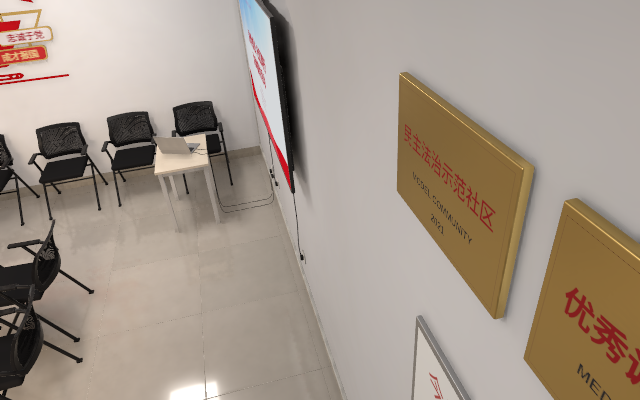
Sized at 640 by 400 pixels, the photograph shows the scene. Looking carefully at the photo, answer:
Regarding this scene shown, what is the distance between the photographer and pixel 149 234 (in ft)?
15.574

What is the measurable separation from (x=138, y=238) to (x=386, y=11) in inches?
167.04

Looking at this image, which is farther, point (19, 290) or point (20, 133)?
point (20, 133)

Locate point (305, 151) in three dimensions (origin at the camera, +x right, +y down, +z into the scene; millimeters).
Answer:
(-80, -266, 2552)

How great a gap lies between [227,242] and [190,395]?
1.656 meters

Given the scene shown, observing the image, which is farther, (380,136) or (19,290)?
(19,290)

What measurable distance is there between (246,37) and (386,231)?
2.857 m

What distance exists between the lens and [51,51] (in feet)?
15.885

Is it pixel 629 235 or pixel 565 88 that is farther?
pixel 565 88

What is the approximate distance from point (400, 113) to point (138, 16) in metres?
4.701

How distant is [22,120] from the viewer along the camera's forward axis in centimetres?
512.3

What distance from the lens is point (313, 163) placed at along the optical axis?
2376 millimetres

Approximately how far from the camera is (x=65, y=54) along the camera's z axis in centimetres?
488.8

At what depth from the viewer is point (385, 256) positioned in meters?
1.432

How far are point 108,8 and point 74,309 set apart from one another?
3007 mm

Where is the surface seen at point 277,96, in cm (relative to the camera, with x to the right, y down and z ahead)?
(-22.9, -55.8, 251.0)

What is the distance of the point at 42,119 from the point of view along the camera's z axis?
516.9cm

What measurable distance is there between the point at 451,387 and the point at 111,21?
16.580 ft

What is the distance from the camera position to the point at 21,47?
473.9 centimetres

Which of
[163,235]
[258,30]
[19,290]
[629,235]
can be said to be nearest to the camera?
[629,235]

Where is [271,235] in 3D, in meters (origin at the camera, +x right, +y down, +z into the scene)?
(-0.478, 0.350, 4.585)

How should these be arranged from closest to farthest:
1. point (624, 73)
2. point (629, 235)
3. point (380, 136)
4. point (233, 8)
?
point (624, 73), point (629, 235), point (380, 136), point (233, 8)

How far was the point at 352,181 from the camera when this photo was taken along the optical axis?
5.422 feet
